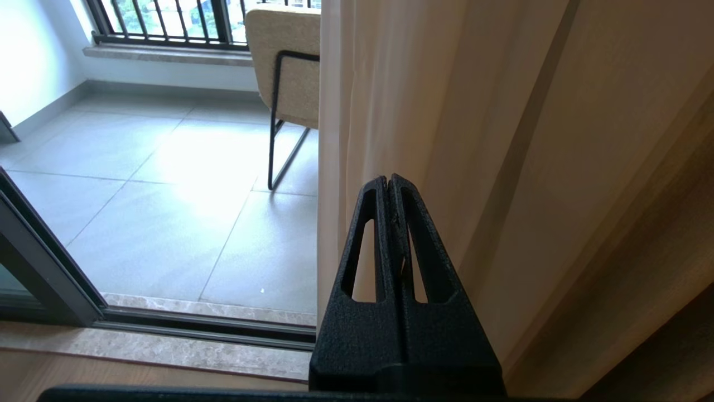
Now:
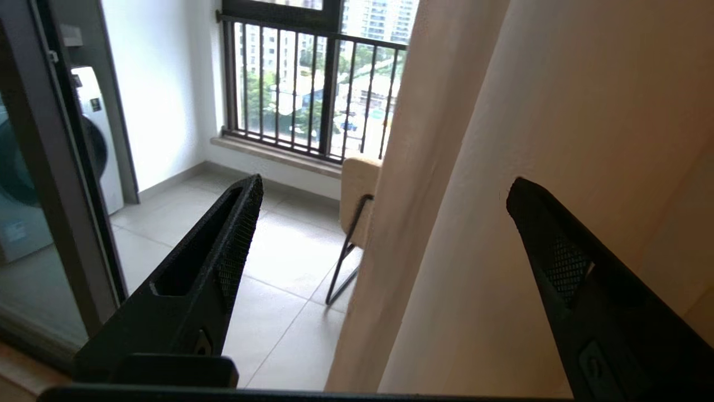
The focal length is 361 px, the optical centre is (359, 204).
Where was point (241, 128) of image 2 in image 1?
[118, 31]
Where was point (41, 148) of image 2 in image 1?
out of view
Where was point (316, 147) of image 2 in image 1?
[215, 37]
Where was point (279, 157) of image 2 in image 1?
[176, 56]
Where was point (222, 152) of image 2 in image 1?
[104, 64]
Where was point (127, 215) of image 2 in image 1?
[8, 155]
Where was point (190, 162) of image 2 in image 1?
[68, 84]
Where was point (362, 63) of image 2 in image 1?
out of view
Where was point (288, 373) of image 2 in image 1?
[249, 257]
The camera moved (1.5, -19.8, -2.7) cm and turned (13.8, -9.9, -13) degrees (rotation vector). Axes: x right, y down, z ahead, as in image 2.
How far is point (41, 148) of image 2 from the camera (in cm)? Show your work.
Same point in image 1: out of view, so can't triangulate
Depth by eye ~ 75.5 cm
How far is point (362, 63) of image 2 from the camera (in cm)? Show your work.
Same point in image 1: out of view, so can't triangulate
Depth by eye ~ 216.4 cm
